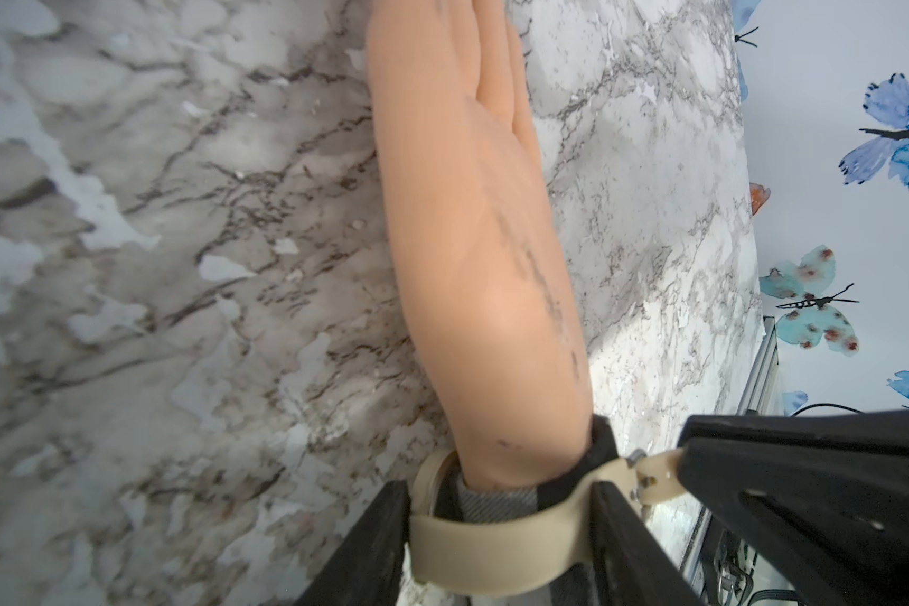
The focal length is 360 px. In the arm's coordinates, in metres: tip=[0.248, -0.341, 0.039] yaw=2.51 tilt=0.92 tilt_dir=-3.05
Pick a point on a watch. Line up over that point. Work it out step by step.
Watch: at (491, 543)
Where the gripper would land: (492, 496)
Offset right in the image: about -0.017 m
Offset up in the image: about 0.001 m
Image right, in the arm's axes = (cos(yaw), sin(yaw)) = (cos(2.51), sin(2.51)) = (-0.807, 0.590)
Image up, in the arm's axes = (-sin(yaw), cos(yaw)) = (-0.590, -0.807)
Move = offset right * image right + offset up * image up = -0.017 * (-0.807, 0.590) + 0.001 * (-0.590, -0.807) = (0.013, -0.011) m
New position = tip + move = (0.248, -0.341) + (0.013, -0.011) = (0.261, -0.352) m
Distance to move = sqrt(0.013^2 + (-0.011)^2) = 0.017 m
Already lined up (within 0.02 m)? 0.017 < 0.02, so yes
